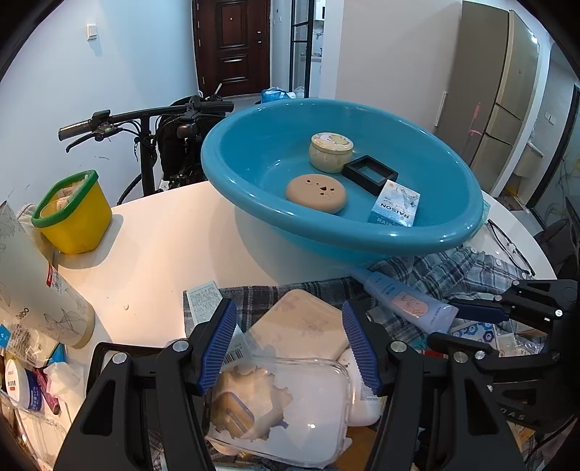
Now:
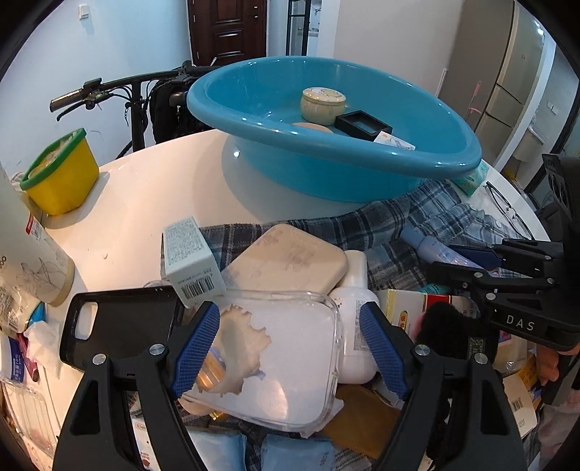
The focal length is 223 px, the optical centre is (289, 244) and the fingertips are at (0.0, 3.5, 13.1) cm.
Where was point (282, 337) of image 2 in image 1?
[302, 395]
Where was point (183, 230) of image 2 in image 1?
[208, 299]
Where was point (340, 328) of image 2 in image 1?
[349, 385]
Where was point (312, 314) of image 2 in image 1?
[325, 375]
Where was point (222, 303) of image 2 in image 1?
[248, 365]
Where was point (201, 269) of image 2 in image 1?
[232, 343]
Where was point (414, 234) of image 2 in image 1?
[416, 293]
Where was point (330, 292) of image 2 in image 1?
[340, 355]
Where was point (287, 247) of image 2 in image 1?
[303, 315]
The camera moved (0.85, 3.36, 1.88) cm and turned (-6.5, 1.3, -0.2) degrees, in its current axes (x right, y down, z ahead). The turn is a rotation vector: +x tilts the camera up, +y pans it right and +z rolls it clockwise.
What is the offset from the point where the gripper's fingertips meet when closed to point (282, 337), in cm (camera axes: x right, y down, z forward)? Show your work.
Same point in image 1: (302, 395)
Lens distortion: too large to triangulate
Depth by eye ≈ 11.1 cm
Right of the camera ≈ -0.4 cm
Down from the camera ≈ 4.9 cm
Offset = (right, down, depth) - fingertips = (-0.4, 4.9, 11.1) - (0.0, 3.5, 13.1) = (-0.4, 1.4, -2.0) cm
If I closed now, would that point be between the fingertips? yes
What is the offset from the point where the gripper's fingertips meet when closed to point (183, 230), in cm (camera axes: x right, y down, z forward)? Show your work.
Same point in image 1: (208, 299)
Lens distortion: too large to triangulate
Depth by eye ≈ 14.5 cm
Right of the camera ≈ -7.5 cm
Down from the camera ≈ -1.0 cm
Offset = (right, down, depth) - fingertips = (-7.5, -1.0, 14.5) - (0.0, 3.5, 13.1) = (-7.5, -4.5, 1.4) cm
If I closed now, would that point be between the fingertips? no
